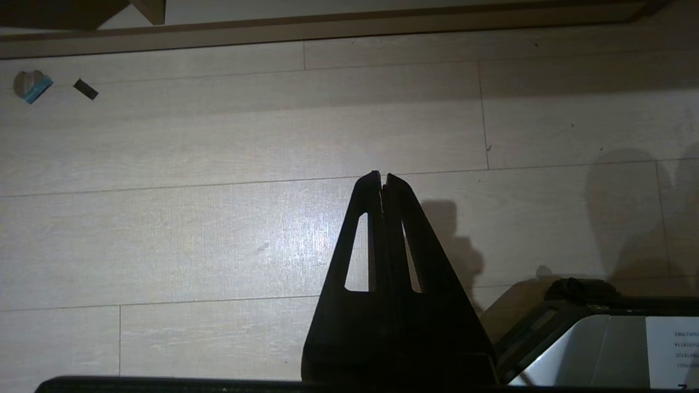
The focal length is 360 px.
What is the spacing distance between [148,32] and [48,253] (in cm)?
41.7

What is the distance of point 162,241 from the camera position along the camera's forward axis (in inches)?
23.94

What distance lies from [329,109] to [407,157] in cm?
15.8

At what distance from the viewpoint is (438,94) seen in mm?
620

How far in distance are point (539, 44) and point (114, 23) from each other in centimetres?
71.2

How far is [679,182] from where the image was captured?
598 mm

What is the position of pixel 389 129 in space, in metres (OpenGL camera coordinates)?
(0.067, 0.120, -0.617)

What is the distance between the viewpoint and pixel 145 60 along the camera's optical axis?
0.636 metres

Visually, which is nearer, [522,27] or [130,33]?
[130,33]

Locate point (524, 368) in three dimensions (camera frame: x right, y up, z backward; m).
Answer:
(0.172, -0.168, -0.347)

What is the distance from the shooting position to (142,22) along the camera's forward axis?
1.846 ft

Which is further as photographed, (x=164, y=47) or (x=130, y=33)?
(x=164, y=47)

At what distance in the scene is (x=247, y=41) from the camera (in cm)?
62.2

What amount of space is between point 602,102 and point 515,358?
1.612ft

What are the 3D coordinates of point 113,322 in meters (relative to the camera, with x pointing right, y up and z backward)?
(-0.403, -0.211, -0.597)

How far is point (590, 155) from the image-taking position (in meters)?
0.605

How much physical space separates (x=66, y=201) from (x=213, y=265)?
11.34 inches

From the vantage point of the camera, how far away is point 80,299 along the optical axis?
0.603 metres

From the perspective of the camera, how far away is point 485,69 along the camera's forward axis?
0.621m

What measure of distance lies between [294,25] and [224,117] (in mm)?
195
